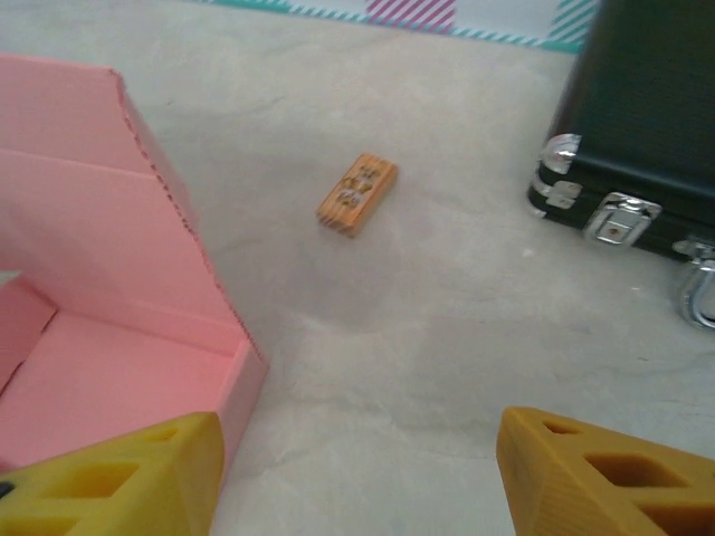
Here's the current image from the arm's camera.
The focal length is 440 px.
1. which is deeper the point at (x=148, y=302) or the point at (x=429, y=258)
The point at (x=429, y=258)
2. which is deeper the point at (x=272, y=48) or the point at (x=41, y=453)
The point at (x=272, y=48)
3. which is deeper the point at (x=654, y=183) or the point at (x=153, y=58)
The point at (x=153, y=58)
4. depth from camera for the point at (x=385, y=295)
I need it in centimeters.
About 27.1 centimeters
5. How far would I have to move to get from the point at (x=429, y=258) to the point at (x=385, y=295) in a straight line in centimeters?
About 3.8 centimeters
